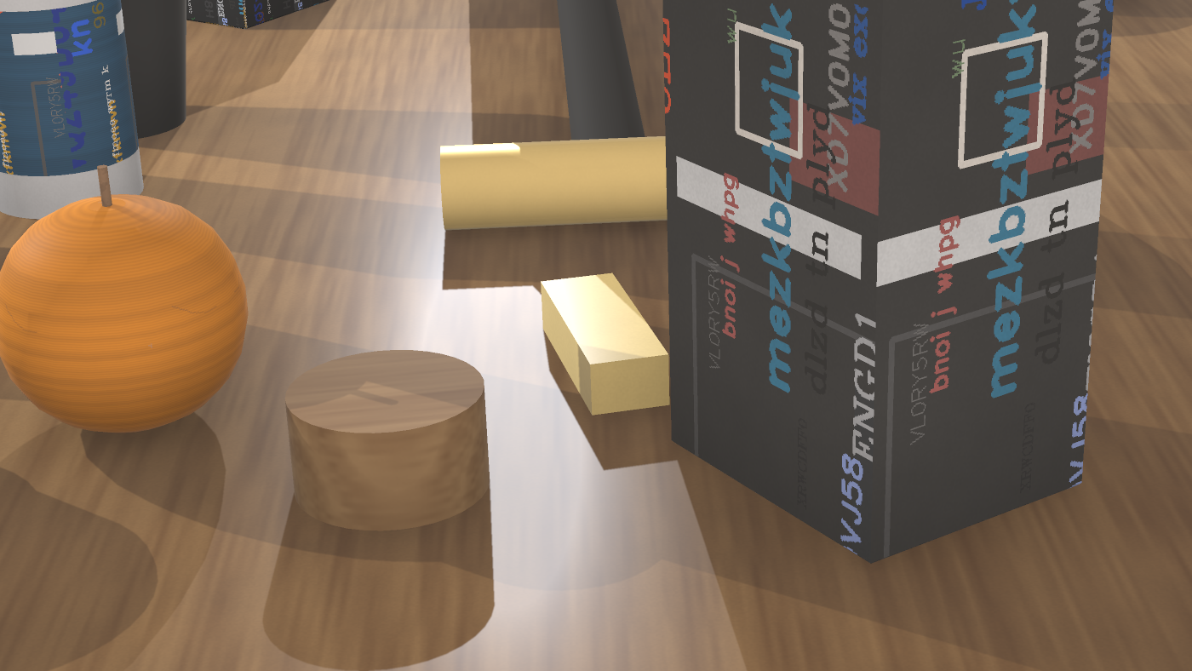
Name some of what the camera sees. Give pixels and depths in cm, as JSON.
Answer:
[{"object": "hammer", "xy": [568, 171], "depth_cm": 65.1}]

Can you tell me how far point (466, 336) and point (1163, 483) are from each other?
0.198m

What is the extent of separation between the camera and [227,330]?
52.1 centimetres

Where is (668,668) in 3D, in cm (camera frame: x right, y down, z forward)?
(1.5, 6.8, 42.4)

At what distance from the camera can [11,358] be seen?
1.683ft

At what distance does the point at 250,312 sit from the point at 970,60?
258 mm

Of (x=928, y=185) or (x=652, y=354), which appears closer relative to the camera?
(x=928, y=185)

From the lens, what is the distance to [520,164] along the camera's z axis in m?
0.652

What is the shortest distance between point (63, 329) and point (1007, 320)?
224mm

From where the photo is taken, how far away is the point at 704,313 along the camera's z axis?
492mm

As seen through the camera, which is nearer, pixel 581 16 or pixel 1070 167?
pixel 1070 167

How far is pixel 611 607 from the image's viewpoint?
1.465 feet

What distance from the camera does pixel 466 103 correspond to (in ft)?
2.606

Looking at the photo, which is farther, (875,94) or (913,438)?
(913,438)

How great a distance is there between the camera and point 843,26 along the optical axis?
422mm

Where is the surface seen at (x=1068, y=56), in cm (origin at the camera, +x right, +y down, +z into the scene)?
(10.1, -5.9, 44.3)

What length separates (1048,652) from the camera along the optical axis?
0.425 meters

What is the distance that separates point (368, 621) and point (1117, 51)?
0.496 meters
